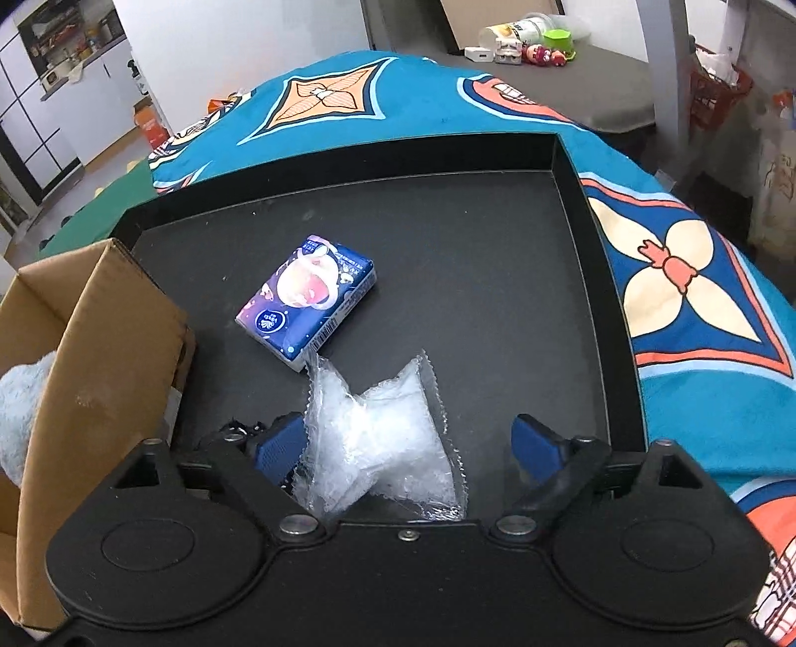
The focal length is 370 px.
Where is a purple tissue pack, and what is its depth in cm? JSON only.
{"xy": [305, 299], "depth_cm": 19.4}
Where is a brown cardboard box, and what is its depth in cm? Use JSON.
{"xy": [123, 340], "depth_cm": 14.3}
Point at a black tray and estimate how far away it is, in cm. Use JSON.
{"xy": [479, 232], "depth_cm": 22.7}
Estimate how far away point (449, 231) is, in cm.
23.1
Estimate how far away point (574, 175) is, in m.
0.20
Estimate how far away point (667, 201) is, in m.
0.22
